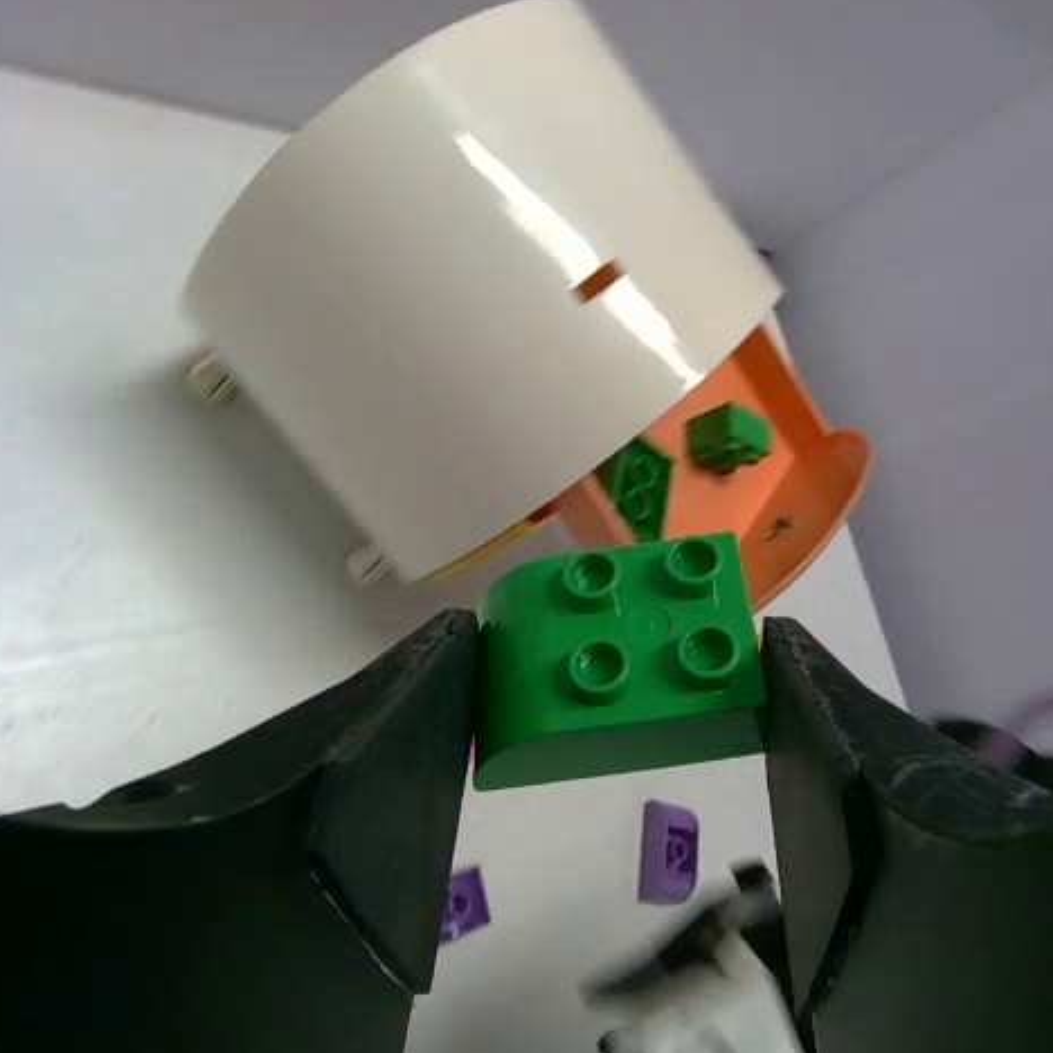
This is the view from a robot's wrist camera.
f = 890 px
Query: Which half of the picture would contain the small green lego seen at (730, 437), left or right, after a flip that keeps the left and right edges where they are?
Result: right
Query: If you stood behind the camera looking the way it points, which hand would be on the side of the small green lego seen at (730, 437): right or left?
Result: right
Query: With pixel rows counted downward from the top edge, which has the smaller row number, the purple lego seen at (671, 829) or the small green lego seen at (730, 437)?
Result: the small green lego
